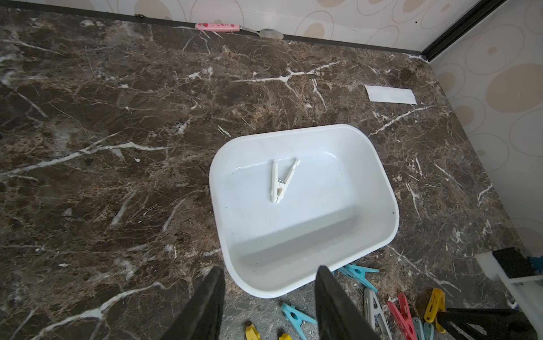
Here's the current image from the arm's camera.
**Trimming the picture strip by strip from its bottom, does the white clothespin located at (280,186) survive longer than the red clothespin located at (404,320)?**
yes

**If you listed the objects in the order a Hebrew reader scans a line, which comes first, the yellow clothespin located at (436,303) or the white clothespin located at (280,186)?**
the yellow clothespin

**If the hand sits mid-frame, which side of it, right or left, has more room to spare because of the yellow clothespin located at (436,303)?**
left

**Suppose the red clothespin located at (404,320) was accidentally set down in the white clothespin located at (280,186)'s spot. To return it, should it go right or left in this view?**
right

